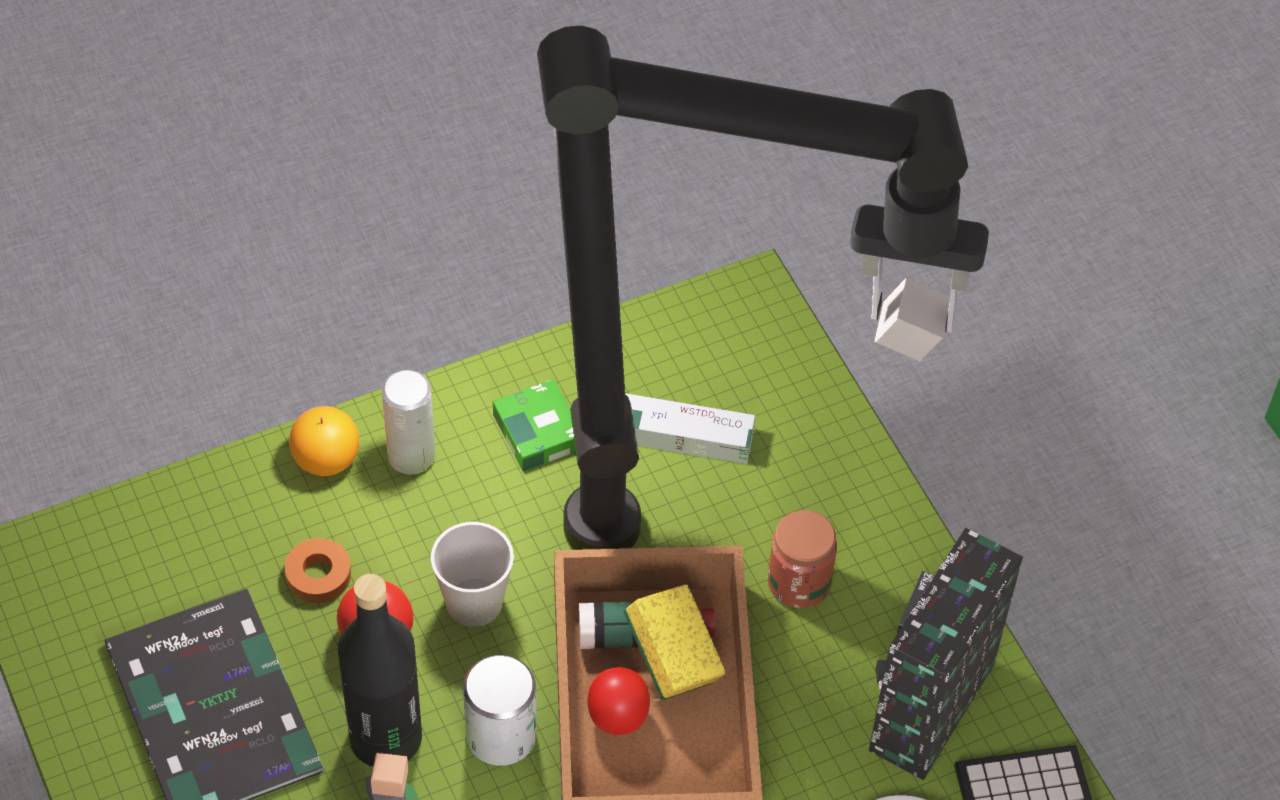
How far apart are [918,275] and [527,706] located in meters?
1.507

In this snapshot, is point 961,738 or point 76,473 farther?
point 76,473

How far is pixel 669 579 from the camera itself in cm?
296.3

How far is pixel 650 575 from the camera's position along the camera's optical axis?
2954 mm

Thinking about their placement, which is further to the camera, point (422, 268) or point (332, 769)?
point (422, 268)

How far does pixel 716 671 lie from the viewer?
2860 millimetres

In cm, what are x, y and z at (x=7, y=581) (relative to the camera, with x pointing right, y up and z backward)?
(-68.2, -19.6, -296.8)

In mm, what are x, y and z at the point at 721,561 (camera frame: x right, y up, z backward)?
(87, -172, -2937)

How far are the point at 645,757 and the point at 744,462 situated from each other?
0.386m

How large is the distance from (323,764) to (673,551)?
0.429 metres

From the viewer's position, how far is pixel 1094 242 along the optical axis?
13.594 feet

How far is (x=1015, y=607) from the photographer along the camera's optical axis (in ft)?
12.383

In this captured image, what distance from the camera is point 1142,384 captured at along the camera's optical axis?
3995mm

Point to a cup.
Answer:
[472, 571]

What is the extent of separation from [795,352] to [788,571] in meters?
0.348

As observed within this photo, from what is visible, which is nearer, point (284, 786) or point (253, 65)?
point (284, 786)

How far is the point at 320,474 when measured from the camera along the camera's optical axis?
3.029 metres

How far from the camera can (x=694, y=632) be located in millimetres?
2868

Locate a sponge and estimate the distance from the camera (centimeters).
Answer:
(674, 642), 285.3 centimeters
